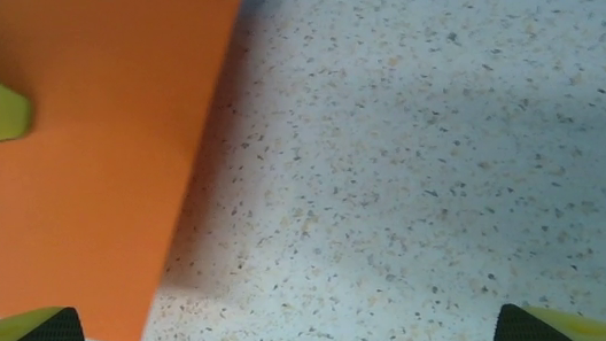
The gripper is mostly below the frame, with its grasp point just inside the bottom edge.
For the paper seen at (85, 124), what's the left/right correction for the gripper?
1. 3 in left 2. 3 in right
1
